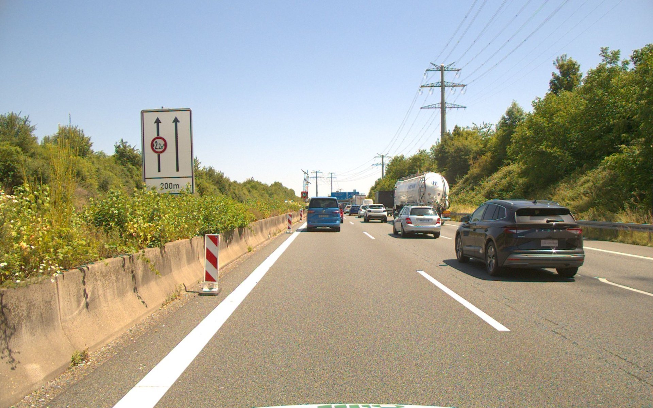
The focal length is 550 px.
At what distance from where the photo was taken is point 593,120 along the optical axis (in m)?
41.2

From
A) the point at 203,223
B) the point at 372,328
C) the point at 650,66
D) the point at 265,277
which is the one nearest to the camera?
the point at 372,328

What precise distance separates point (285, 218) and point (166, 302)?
2731 centimetres

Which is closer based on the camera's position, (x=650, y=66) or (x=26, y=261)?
(x=26, y=261)

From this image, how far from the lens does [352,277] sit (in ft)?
37.6

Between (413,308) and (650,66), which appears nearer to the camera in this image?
(413,308)

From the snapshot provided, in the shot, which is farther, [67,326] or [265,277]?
[265,277]

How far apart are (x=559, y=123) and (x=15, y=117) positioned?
5072cm

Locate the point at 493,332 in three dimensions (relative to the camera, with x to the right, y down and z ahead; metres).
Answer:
(1.96, 1.52, 6.66)

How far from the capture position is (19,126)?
54.9 metres

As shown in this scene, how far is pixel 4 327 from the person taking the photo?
425 cm

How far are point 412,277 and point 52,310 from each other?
797 cm

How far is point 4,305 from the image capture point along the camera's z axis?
426cm

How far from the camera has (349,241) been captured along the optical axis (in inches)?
860

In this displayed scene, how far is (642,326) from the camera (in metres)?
7.01

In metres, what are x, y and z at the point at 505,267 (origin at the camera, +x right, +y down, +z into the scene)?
(3.60, 1.31, 11.40)

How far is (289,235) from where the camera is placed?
26.2 metres

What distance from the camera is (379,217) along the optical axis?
150ft

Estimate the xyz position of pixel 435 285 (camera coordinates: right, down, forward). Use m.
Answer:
(1.98, 1.54, 10.46)

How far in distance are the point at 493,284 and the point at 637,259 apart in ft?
24.6

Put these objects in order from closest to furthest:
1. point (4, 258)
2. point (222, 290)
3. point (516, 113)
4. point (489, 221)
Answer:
point (4, 258) → point (222, 290) → point (489, 221) → point (516, 113)

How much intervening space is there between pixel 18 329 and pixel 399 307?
5218 millimetres

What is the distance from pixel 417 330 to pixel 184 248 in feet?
16.4
